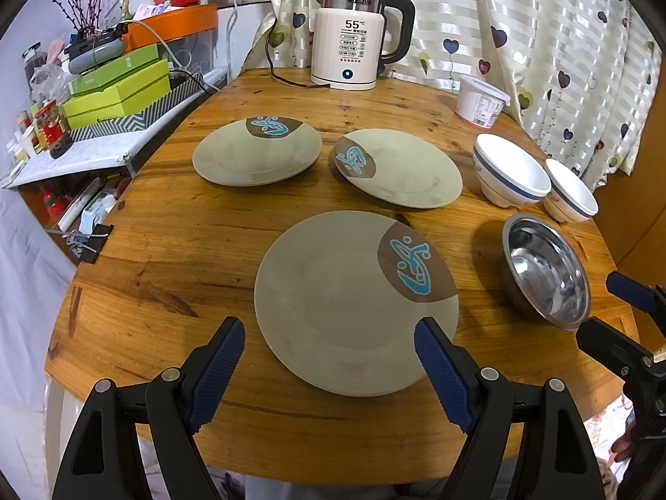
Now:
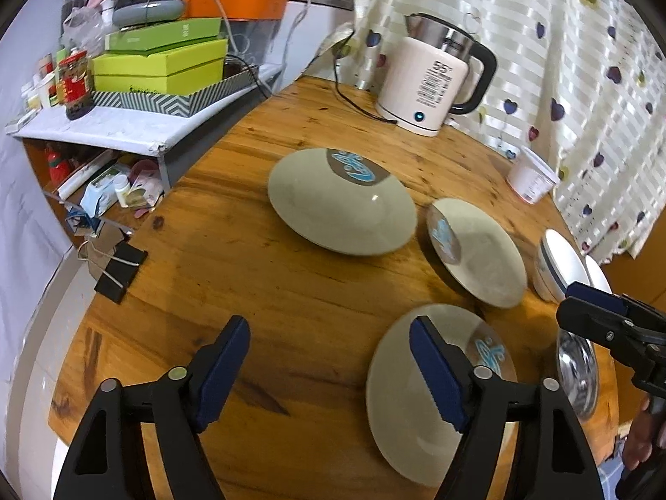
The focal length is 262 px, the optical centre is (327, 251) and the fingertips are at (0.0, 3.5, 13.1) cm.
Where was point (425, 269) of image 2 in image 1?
[335, 189]
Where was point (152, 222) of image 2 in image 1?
[117, 206]
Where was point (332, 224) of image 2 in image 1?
[243, 171]
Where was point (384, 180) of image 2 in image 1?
[296, 129]
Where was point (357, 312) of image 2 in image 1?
[260, 230]
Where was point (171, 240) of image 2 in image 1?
[129, 213]
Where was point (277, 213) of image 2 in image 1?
[198, 173]
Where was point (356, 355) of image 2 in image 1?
[256, 263]
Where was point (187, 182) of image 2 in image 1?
[142, 173]
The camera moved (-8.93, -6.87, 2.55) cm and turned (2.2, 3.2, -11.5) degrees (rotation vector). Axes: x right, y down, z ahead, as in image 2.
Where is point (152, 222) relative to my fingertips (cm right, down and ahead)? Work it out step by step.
Match in image 1: (117, 206)
Lens distortion: too large to triangulate
Estimated depth ≈ 19.6 cm
Right of the camera ≈ -15.7 cm
Down from the camera ≈ -2.6 cm
Offset = (right, down, depth) - fingertips = (-15.7, -2.6, 19.6) - (0.0, 3.5, 13.1) = (-15.7, -6.1, 6.5) cm
Between the fingers? no
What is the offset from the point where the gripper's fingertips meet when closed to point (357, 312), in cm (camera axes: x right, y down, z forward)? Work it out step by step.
Match in image 1: (260, 230)
Lens distortion: small
With the camera's turn undone = (260, 230) rotated by (-2.2, -3.2, 11.5) degrees = (249, 225)
Shift in x = 249 - 357 = -108 px
Pixels from centre = 249 - 327 = -78 px
Depth = (focal length * move right - pixels from centre * move ahead) / shift = (262 * (-8.93) - (-78) * 2.55) / (-108) = (-2339.66 - (-198.9)) / (-108) = -2140.76 / (-108) = 19.8 cm
Right of the camera = (x - centre x) * depth / focal length = (357 - 327) * 19.8 / 262 = 2.3 cm
Down from the camera = (y - centre y) * depth / focal length = (312 - 251) * 19.8 / 262 = 4.6 cm
Offset = (right, down, depth) - fingertips = (2.3, 4.6, 19.8) - (0.0, 3.5, 13.1) = (2.3, 1.1, 6.7) cm
Between the fingers? no
